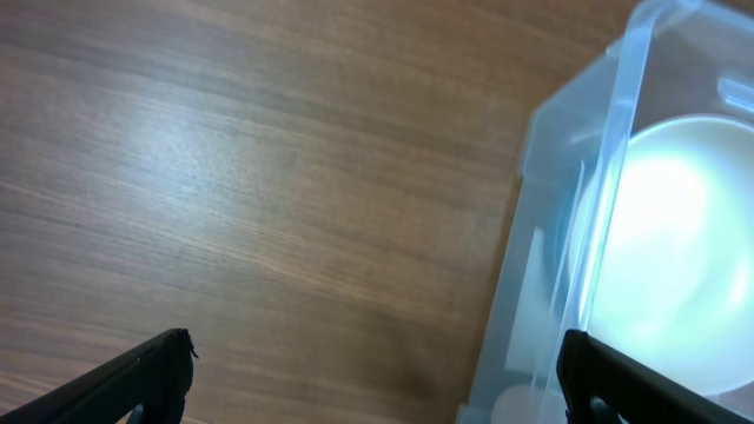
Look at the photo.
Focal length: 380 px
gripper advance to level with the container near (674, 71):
20.2 centimeters
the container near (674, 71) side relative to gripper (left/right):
right
